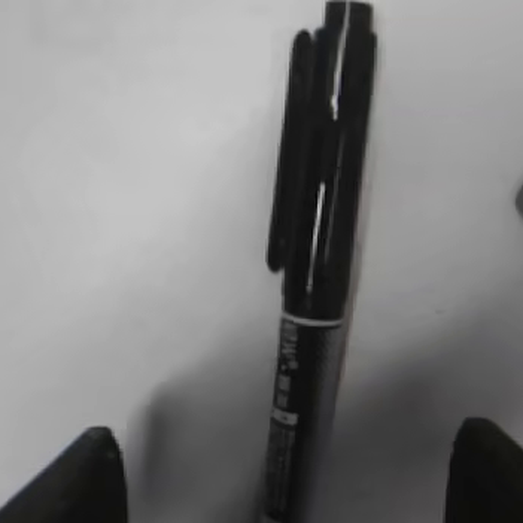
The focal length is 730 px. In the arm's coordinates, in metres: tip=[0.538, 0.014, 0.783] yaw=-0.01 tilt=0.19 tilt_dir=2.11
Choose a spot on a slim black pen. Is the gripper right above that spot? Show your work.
Slim black pen: at (307, 343)
Spot straight below the gripper: (289, 483)
Error right in the image ≈ 0.003 m
Error up in the image ≈ 0.025 m
Image right, in the arm's axes = (cos(yaw), sin(yaw)) = (cos(-0.01), sin(-0.01)) = (1.000, -0.010)
Image up, in the arm's axes = (-sin(yaw), cos(yaw)) = (0.010, 1.000)
Move = error right × image right + error up × image up = 0.003 × (1.000, -0.010) + 0.025 × (0.010, 1.000) = (0.003, 0.025) m
Goal = tip + move = (0.538, 0.014) + (0.003, 0.025) = (0.541, 0.039) m
Length of the move = √(0.003² + 0.025²) = 0.025 m
Lined up (within 0.02 m)? 0.025 ≥ 0.02, so no
